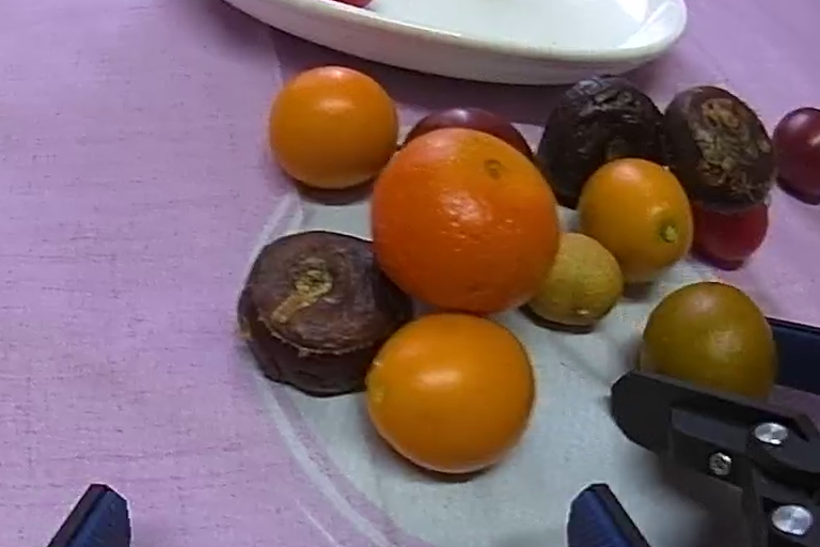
To grasp the orange at (466, 216), what opening width is needed?
a) 9 cm
b) 4 cm
c) 6 cm
Answer:
b
How far into the scene is the orange at (466, 216), counting from the camera?
a) 18 cm
b) 37 cm
c) 26 cm
d) 13 cm
Answer:
d
how far the orange at (466, 216) from the white plate at (567, 3)
a) 11 cm
b) 24 cm
Answer:
b
